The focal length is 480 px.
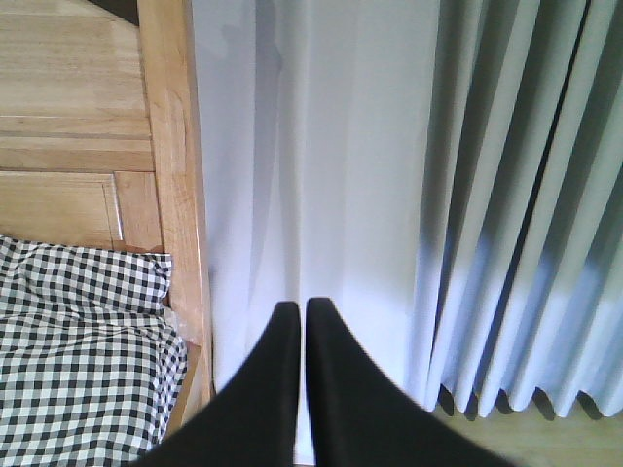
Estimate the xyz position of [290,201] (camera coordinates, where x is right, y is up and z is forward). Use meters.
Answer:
(-0.019, 0.019, 0.849)

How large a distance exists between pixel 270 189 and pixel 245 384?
0.818 metres

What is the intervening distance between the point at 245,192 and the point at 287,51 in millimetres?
267

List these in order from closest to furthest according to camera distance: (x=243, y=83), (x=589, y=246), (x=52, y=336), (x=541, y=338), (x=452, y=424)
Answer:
(x=52, y=336) → (x=243, y=83) → (x=589, y=246) → (x=541, y=338) → (x=452, y=424)

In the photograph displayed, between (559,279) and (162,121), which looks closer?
(162,121)

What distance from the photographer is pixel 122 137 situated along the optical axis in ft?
2.417

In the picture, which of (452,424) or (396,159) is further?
(452,424)

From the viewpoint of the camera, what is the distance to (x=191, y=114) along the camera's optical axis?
721 mm

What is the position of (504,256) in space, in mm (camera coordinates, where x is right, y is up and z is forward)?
(437, -93, 1043)

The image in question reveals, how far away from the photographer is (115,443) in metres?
0.575

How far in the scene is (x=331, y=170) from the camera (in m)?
0.853

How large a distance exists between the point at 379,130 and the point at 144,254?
45.3 cm

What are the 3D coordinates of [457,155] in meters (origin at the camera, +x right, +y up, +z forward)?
(0.301, 0.112, 0.937)

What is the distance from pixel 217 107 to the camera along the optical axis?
0.846m

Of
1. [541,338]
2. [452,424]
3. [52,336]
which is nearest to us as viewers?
[52,336]

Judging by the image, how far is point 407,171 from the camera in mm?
865

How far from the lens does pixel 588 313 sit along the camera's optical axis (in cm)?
113.8

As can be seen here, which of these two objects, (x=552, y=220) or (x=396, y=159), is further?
(x=552, y=220)

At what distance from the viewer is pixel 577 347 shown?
46.36 inches

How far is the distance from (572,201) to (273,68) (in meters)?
0.688

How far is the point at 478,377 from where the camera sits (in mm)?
1235

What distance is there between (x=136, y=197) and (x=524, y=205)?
749 millimetres

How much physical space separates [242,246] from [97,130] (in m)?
0.334
